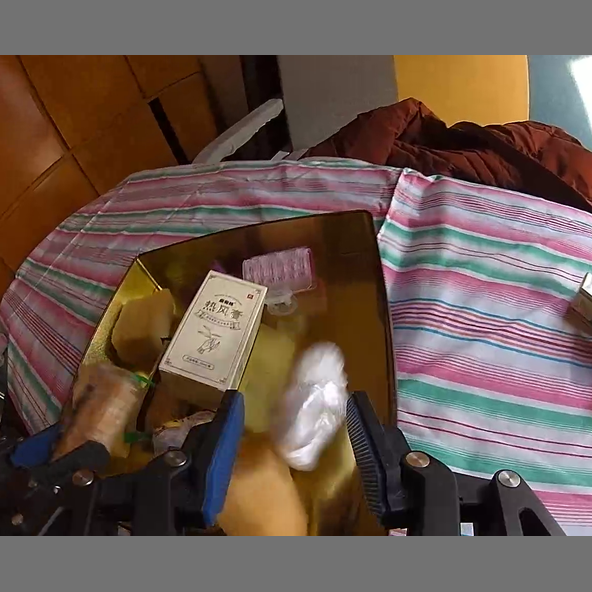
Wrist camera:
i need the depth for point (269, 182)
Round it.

47 cm.

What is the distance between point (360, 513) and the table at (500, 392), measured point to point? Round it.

13 cm.

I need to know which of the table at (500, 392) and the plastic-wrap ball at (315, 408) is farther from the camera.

The table.

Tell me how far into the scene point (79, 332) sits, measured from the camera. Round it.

38 cm.

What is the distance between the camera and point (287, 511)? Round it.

12 cm.

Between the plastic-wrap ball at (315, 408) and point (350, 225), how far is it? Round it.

18 cm.

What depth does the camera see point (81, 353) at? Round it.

34 cm.

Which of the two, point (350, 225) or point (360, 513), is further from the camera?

Point (350, 225).

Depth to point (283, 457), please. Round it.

15 cm.

